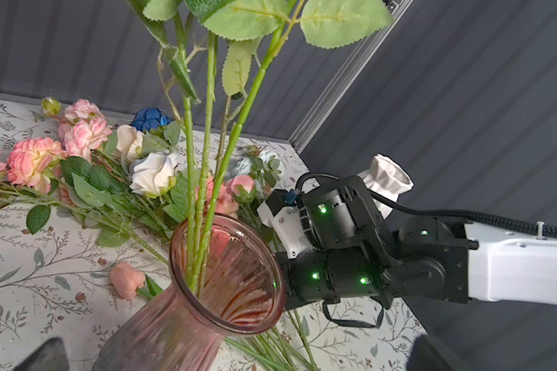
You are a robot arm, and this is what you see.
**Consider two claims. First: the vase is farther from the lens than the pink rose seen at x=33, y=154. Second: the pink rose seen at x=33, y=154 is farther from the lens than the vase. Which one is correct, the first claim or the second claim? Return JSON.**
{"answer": "the second claim"}

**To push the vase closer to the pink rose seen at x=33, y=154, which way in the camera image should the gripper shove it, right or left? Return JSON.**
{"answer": "left"}

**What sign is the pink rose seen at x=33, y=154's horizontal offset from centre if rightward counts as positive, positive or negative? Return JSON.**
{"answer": "negative"}

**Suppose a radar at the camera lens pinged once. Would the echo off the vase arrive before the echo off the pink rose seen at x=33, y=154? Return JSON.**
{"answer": "yes"}

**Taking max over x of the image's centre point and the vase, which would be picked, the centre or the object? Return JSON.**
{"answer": "the centre"}

